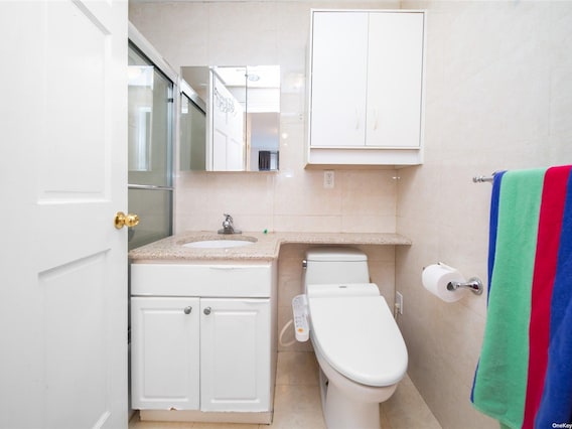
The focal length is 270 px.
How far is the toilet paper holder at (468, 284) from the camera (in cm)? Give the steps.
Edge pixels: (447, 283), (483, 288)
True span ≈ 13.8 cm
Span in pixels = √((483 − 447)² + (288 − 283)²) = 36 px
Distance = focal length × true span / span in pixels = 270 × 13.8 / 36 = 103.5 cm
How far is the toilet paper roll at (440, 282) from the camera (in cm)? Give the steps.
Edge pixels: (421, 280), (466, 280)
True span ≈ 18.0 cm
Span in pixels = 466 − 421 = 45 px
Distance = focal length × true span / span in pixels = 270 × 18.0 / 45 = 108.0 cm
